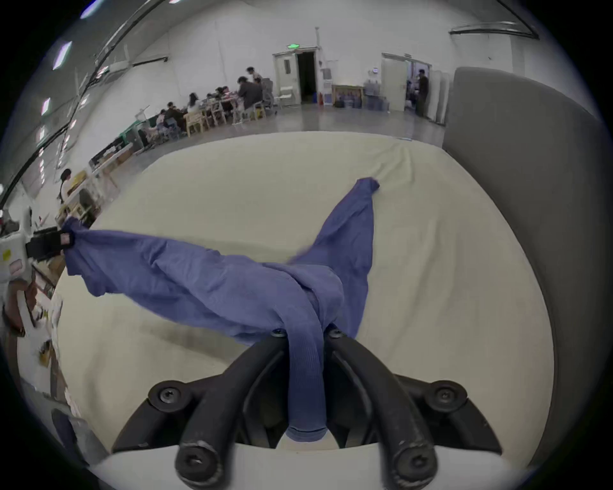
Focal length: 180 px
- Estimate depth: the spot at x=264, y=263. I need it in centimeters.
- Roughly 32.0cm from the viewpoint.
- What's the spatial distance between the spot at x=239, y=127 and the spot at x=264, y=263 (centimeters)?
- Looks like 436.5cm.
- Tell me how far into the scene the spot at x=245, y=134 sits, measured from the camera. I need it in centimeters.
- Around 285.6cm.
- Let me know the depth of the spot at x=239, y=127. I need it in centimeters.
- Looks like 340.8cm.
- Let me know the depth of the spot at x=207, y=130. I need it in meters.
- The camera is 3.896m from the spot at x=207, y=130.
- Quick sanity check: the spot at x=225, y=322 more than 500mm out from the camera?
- No.
